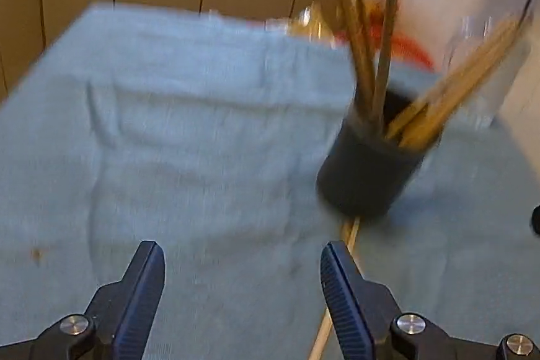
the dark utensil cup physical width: 7 centimetres.
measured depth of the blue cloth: 37 centimetres.
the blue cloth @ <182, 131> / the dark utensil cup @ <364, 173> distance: 18 centimetres.
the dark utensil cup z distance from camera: 29 centimetres.
